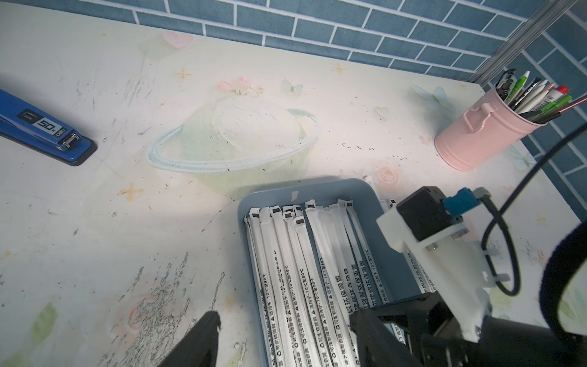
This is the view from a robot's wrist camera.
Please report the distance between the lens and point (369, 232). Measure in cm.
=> Approximately 28.3 centimetres.
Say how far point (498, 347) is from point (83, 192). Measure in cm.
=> Just about 38.9 centimetres.
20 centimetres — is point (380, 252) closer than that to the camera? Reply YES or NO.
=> NO.
